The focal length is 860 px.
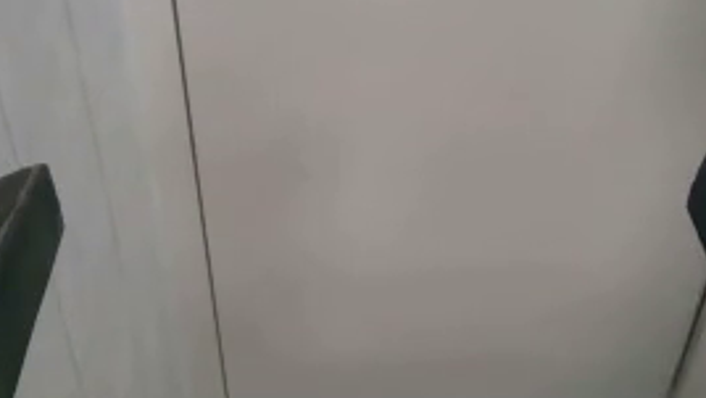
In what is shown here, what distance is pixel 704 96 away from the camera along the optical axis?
59.5cm

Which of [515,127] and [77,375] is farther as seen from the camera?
[515,127]

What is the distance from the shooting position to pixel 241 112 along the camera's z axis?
1.929 feet

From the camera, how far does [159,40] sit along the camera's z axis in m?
0.557

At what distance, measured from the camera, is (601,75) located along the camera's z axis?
582 mm

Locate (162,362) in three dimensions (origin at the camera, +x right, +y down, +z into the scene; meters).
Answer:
(-0.145, 0.124, 0.641)

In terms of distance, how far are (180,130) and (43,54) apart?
21.0 cm

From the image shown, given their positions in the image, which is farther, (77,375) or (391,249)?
(391,249)

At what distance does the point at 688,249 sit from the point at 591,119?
15.7cm

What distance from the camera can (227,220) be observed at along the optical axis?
64.3 cm

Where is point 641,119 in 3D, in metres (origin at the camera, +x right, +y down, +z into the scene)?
(0.199, -0.054, 0.605)

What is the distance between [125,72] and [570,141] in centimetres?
30.8

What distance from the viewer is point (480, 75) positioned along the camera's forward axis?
0.578m

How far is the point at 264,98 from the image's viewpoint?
583 millimetres

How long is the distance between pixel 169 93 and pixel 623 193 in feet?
1.103

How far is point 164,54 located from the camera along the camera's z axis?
1.845ft

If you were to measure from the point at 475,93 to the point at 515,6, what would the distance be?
6.5cm

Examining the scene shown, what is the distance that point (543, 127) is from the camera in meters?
0.604

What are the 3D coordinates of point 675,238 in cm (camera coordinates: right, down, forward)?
(24.9, 3.1, 67.3)

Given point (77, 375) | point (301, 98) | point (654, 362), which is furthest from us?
point (654, 362)

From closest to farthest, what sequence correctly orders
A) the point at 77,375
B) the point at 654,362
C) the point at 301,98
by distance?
1. the point at 77,375
2. the point at 301,98
3. the point at 654,362

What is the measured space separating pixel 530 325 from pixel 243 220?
0.260m
